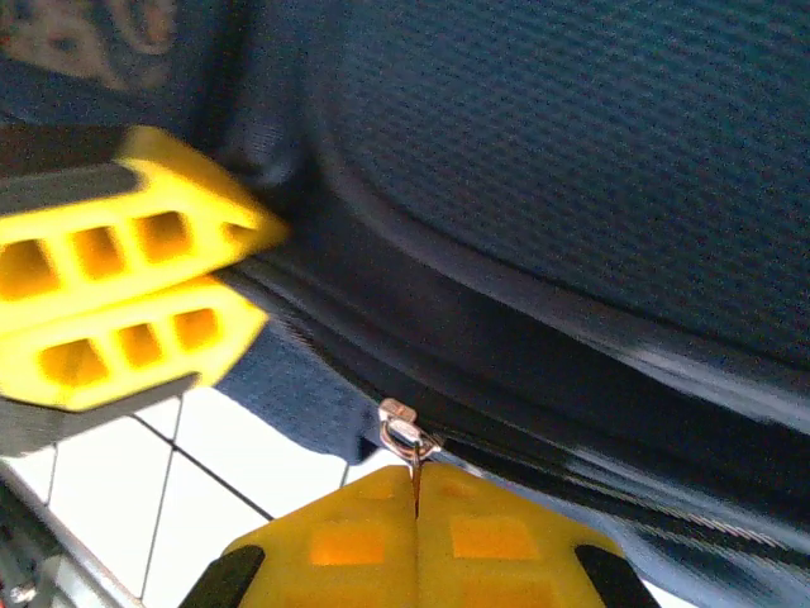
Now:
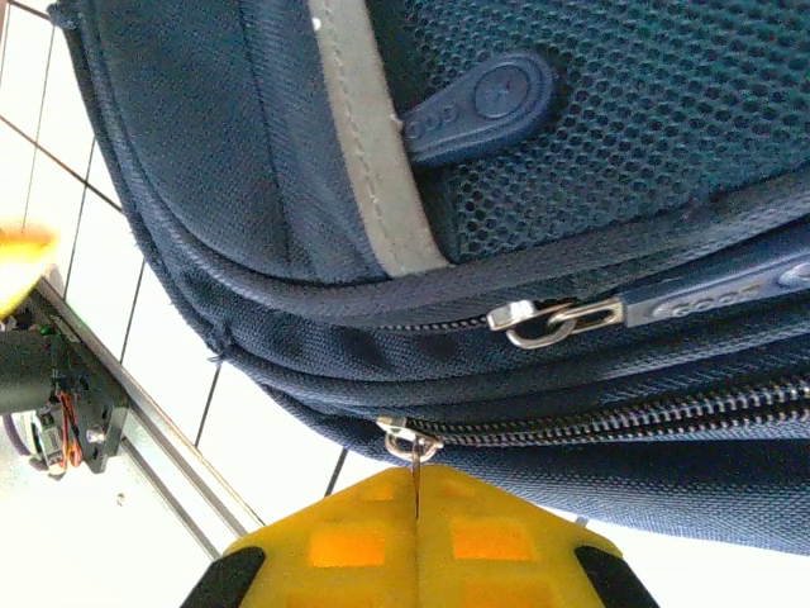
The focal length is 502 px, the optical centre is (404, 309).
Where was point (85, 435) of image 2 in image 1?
[10, 594]
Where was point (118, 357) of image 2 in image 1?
[44, 499]
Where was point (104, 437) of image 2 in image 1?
[35, 592]
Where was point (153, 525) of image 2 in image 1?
out of view
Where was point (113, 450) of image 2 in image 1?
[46, 604]
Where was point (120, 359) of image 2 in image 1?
[47, 501]
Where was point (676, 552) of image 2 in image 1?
out of view
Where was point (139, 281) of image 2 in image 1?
hidden
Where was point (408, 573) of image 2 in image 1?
on the gripper
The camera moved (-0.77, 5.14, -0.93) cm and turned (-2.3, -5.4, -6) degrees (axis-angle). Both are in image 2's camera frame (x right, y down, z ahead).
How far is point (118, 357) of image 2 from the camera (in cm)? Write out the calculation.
Same point in image 1: (44, 499)
Lens distortion: small
Without the rotation = (44, 499) rotated by (2.3, 5.4, 6) degrees = (100, 432)
Parallax in y = 432 - 357 = 75 px
Pixels from centre = 432 - 309 = 123 px
Depth = (focal length * move down - pixels from centre * move ahead) / parallax = (502 * 5.14 - 123 * (-0.93)) / 75 = (2580.28 - (-114.39)) / 75 = 2694.67 / 75 = 35.9 cm
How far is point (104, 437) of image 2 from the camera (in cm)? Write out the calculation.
Same point in image 1: (35, 592)
Lens distortion: small
Without the rotation = (35, 592) rotated by (2.3, 5.4, 6) degrees = (86, 515)
Parallax in y = 515 - 437 = 78 px
Pixels from centre = 515 - 309 = 206 px
Depth = (focal length * move down - pixels from centre * move ahead) / parallax = (502 * 5.14 - 206 * (-0.93)) / 78 = (2580.28 - (-191.58)) / 78 = 2771.86 / 78 = 35.5 cm
